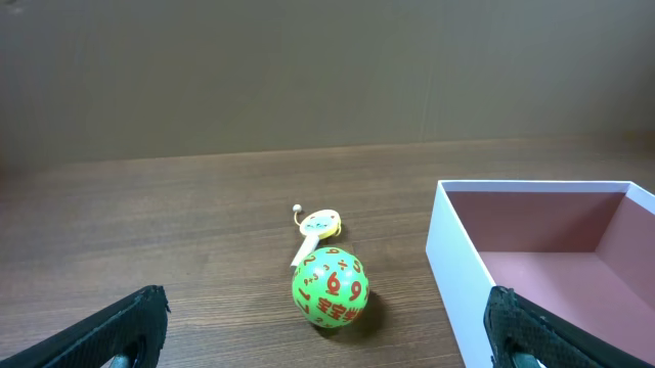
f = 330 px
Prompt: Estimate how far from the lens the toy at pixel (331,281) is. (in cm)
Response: 25.7 cm

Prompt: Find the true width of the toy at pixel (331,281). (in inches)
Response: 2.5 in

